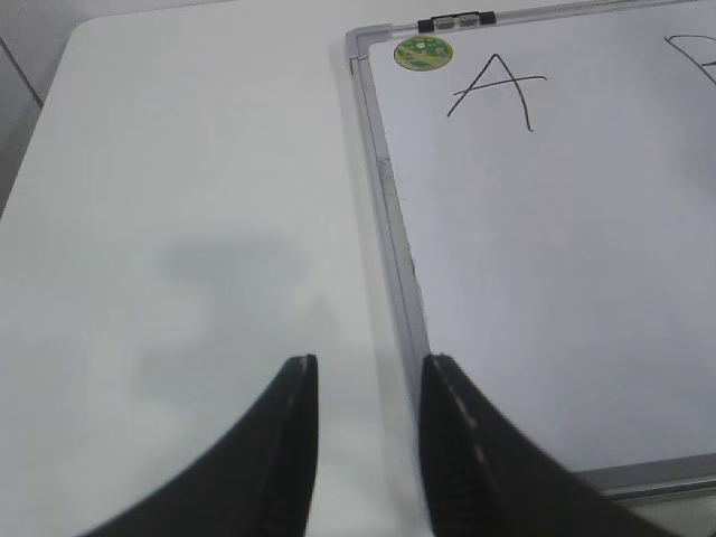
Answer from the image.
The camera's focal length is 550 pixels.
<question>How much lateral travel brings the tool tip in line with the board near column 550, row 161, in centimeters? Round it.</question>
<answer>14 cm right</answer>
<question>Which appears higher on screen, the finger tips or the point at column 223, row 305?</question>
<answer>the point at column 223, row 305</answer>
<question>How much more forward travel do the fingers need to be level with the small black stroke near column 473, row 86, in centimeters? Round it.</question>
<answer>41 cm</answer>
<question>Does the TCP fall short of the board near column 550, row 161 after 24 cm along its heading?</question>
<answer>yes</answer>
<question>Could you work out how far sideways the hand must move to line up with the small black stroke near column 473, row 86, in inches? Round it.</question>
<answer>4 in right</answer>
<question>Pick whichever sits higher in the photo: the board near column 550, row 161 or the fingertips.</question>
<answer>the board near column 550, row 161</answer>
